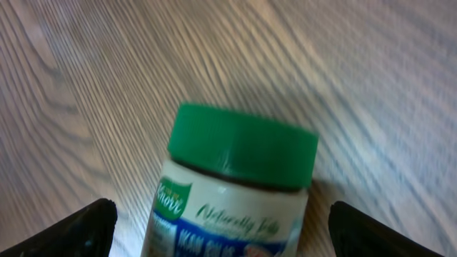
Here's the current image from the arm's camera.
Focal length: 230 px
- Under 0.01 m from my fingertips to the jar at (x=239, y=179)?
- no
